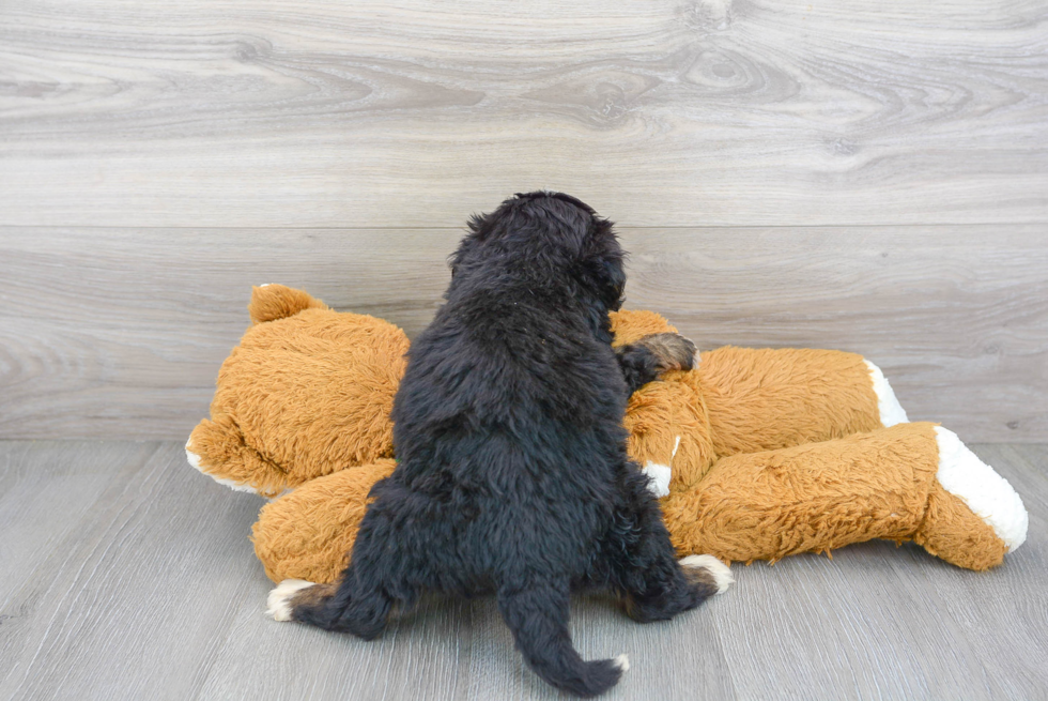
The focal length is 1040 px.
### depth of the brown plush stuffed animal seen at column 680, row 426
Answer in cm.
77

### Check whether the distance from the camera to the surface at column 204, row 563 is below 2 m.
yes

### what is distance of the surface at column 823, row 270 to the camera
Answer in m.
0.90

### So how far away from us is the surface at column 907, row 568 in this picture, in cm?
77

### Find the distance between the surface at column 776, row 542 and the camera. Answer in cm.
76

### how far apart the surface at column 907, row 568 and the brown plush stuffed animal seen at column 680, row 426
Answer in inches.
8

